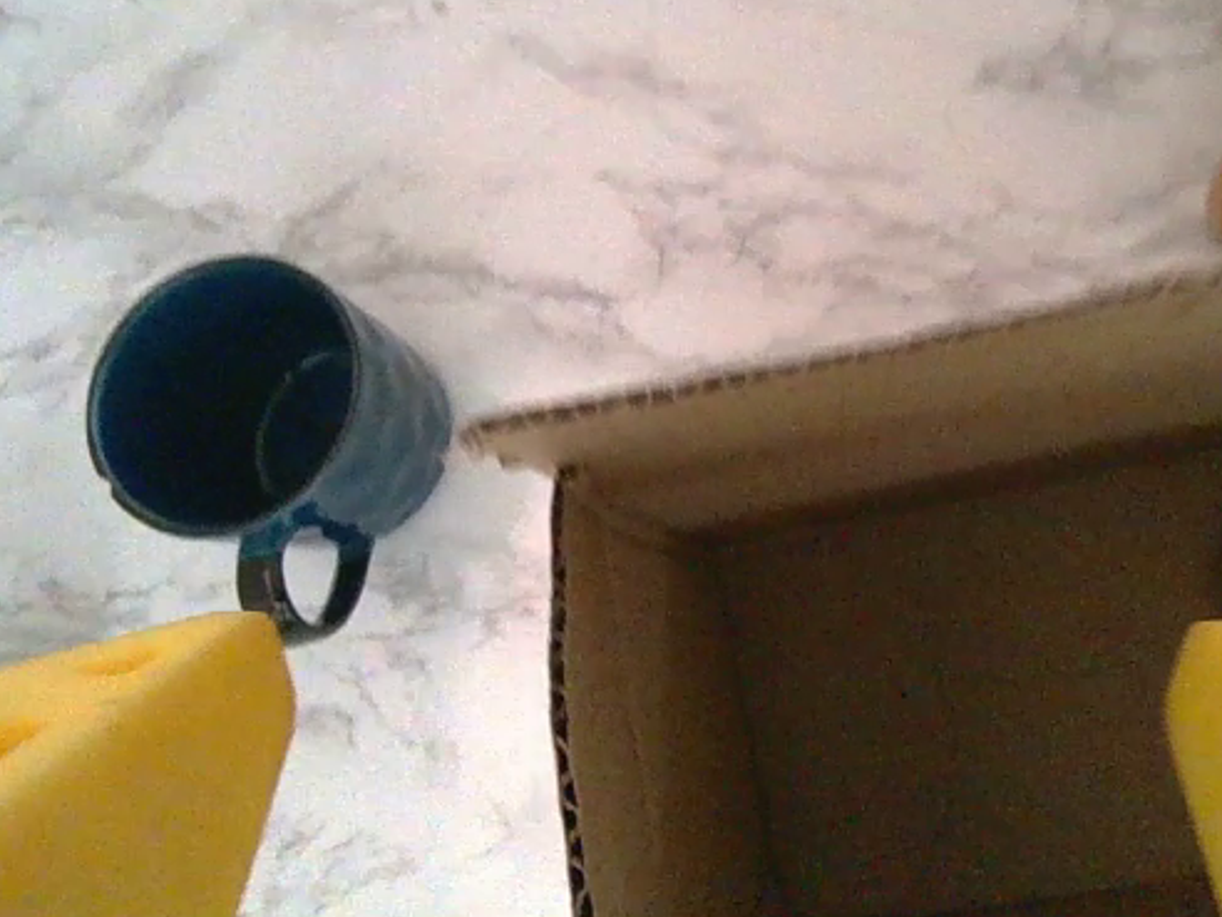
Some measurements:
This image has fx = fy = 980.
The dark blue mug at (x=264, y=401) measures 4 inches across.
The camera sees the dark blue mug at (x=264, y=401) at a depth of 15 inches.
